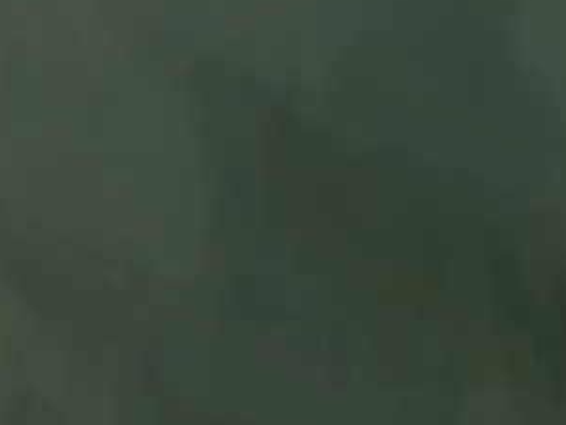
[INFO] Euclidean the point at (x=48, y=334)–the point at (x=441, y=96) (centimetres): 11.8
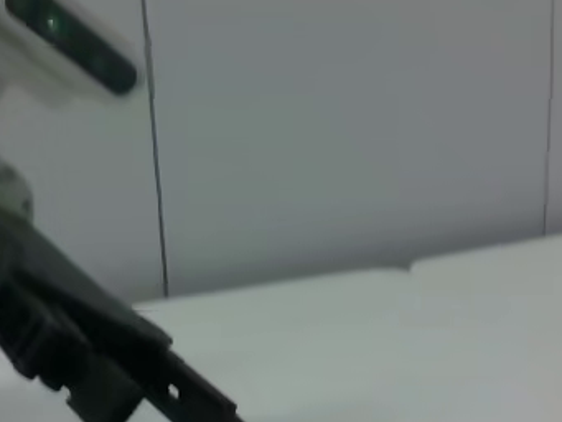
[INFO] Euclidean the point at (x=335, y=417)–the point at (x=188, y=281) (centimetres): 34.3
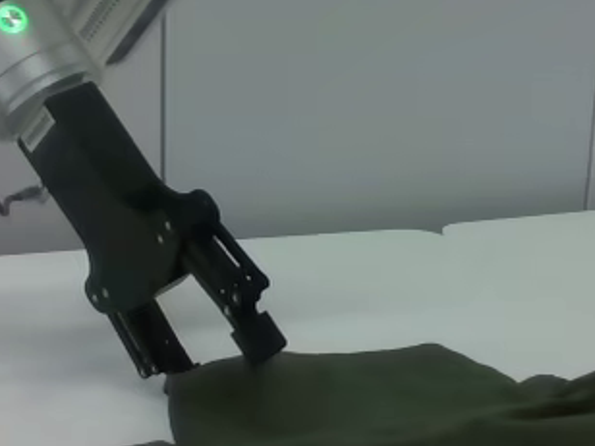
[INFO] Euclidean the point at (x=507, y=408)–the point at (x=439, y=26) (centimetres): 48.9
